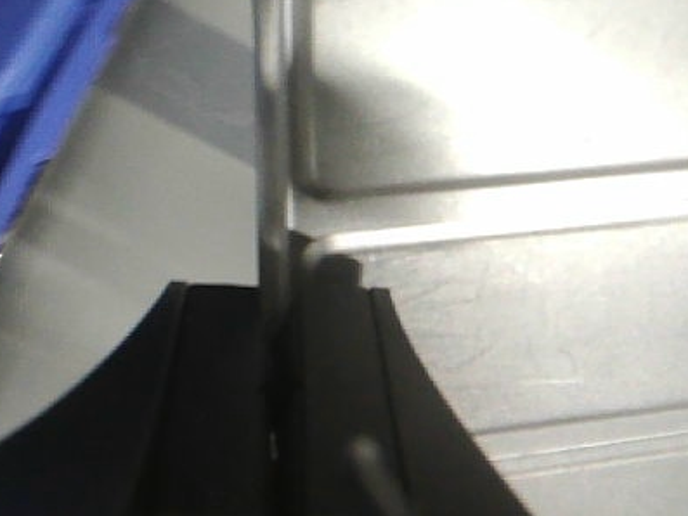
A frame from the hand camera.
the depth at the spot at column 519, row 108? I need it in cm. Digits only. 14.2
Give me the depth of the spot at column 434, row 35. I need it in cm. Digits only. 13.5
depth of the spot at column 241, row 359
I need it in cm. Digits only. 9.5
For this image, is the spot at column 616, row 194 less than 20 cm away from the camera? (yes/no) Yes
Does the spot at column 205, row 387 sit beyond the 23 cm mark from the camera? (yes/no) No
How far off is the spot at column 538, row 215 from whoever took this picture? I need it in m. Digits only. 0.148
